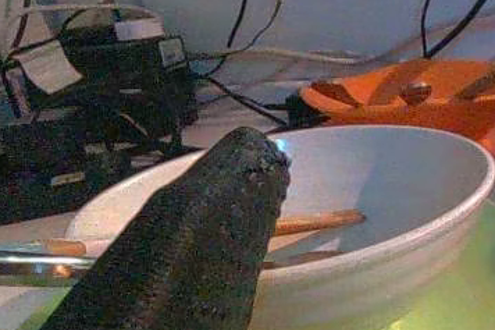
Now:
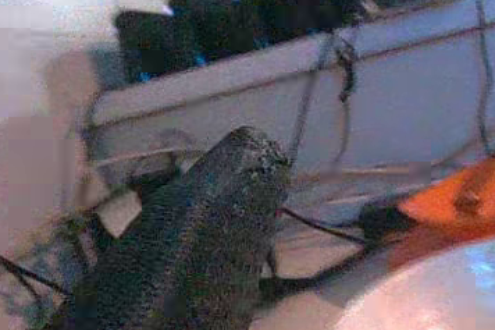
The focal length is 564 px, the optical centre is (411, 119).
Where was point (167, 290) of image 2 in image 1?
on the gripper
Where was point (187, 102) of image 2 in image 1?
out of view
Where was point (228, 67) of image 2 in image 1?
out of view
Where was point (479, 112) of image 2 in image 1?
[421, 9]
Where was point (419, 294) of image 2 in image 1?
hidden
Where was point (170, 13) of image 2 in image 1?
out of view
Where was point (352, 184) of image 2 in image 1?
[288, 66]
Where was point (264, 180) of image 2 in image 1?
on the gripper
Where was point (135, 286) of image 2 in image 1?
on the gripper
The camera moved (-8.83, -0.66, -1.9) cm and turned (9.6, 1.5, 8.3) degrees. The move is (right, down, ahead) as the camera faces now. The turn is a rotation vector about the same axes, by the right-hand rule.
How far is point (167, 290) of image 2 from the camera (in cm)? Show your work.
Same point in image 1: it moves with the camera, so can't triangulate
Depth ~ 6.2 cm
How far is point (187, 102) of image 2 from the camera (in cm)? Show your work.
Same point in image 1: out of view, so can't triangulate
Depth ~ 68.9 cm
